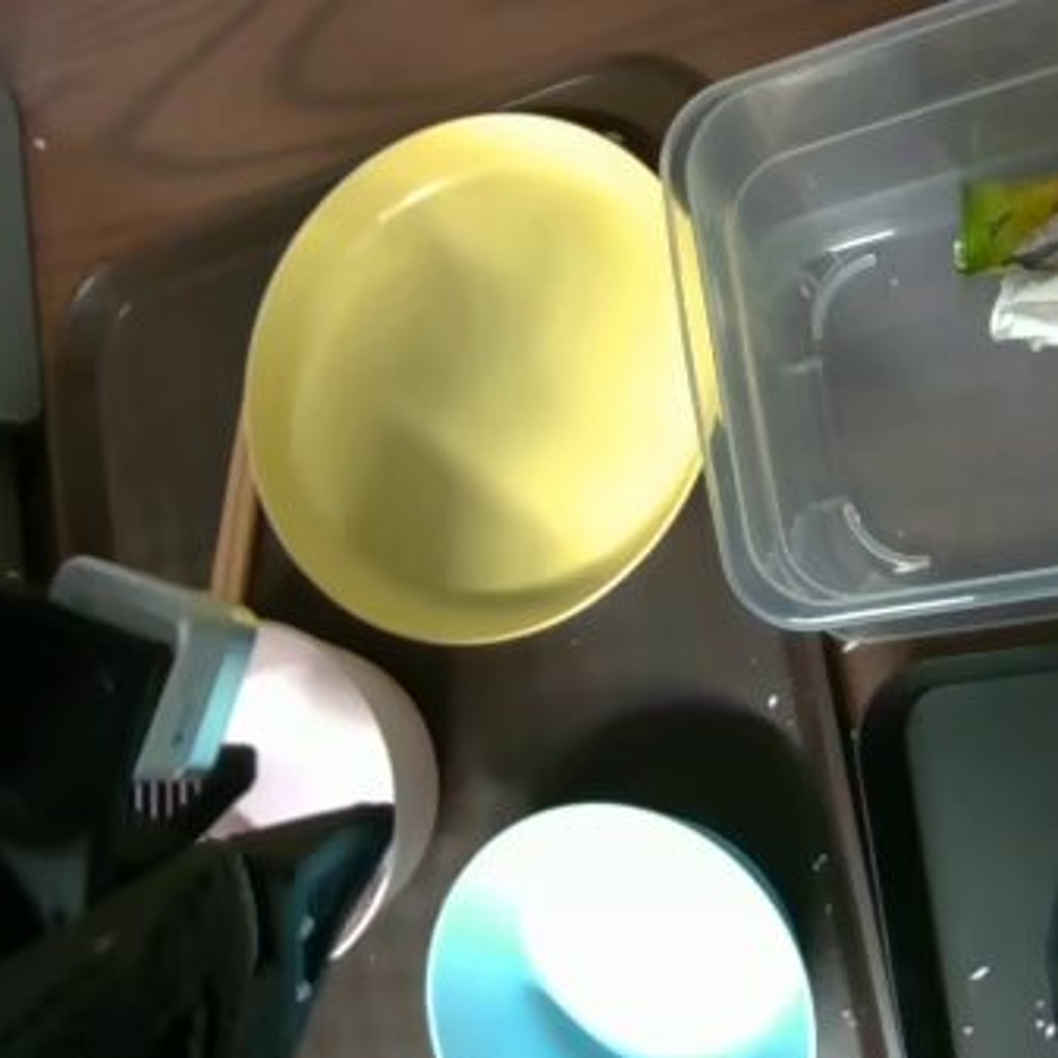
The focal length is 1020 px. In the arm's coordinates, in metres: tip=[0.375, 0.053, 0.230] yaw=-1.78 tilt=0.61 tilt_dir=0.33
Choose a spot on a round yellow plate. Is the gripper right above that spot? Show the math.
Round yellow plate: at (469, 422)
Where the gripper would land: (898, 739)
Gap right in the picture ≈ -0.151 m
Gap up in the picture ≈ 0.110 m
Picture right, in the arm's axes = (cos(yaw), sin(yaw)) = (cos(-1.78), sin(-1.78)) = (-0.208, -0.978)
Picture up, in the arm's axes = (-sin(yaw), cos(yaw)) = (0.978, -0.208)
Move = gap right · picture right + gap up · picture up = -0.151 · (-0.208, -0.978) + 0.110 · (0.978, -0.208) = (0.139, 0.125) m
Goal = tip + move = (0.375, 0.053) + (0.139, 0.125) = (0.514, 0.178) m
Length of the move = √(0.139² + 0.125²) = 0.187 m
Lined up (within 0.02 m)? 0.187 ≥ 0.02, so no
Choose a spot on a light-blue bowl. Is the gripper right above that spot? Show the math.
Light-blue bowl: at (616, 977)
Where the gripper would land: (898, 739)
Gap right in the picture ≈ -0.093 m
Gap up in the picture ≈ -0.082 m
Picture right, in the arm's axes = (cos(yaw), sin(yaw)) = (cos(-1.78), sin(-1.78)) = (-0.208, -0.978)
Picture up, in the arm's axes = (-sin(yaw), cos(yaw)) = (0.978, -0.208)
Move = gap right · picture right + gap up · picture up = -0.093 · (-0.208, -0.978) + (-0.082) · (0.978, -0.208) = (-0.061, 0.108) m
Goal = tip + move = (0.375, 0.053) + (-0.061, 0.108) = (0.314, 0.161) m
Length of the move = √((-0.061)² + 0.108²) = 0.124 m
Lined up (within 0.02 m)? 0.124 ≥ 0.02, so no
